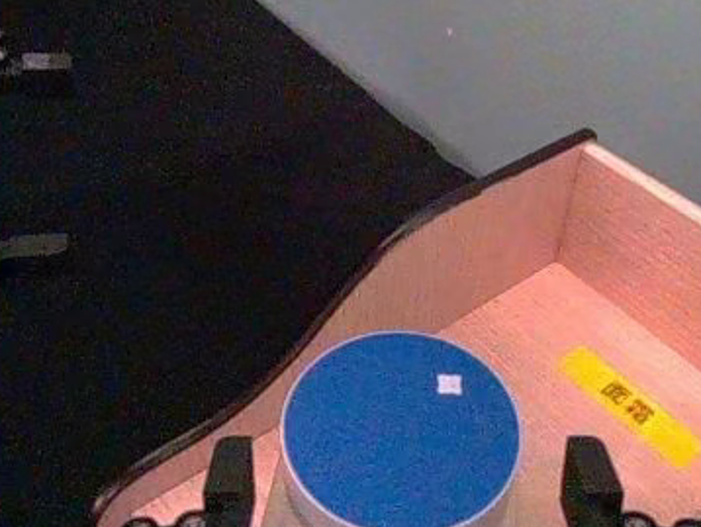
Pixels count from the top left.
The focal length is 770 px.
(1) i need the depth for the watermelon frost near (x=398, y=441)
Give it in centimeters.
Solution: About 17 centimeters.
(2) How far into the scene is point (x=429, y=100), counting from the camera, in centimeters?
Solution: About 48 centimeters.
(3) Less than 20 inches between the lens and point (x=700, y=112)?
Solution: Yes.
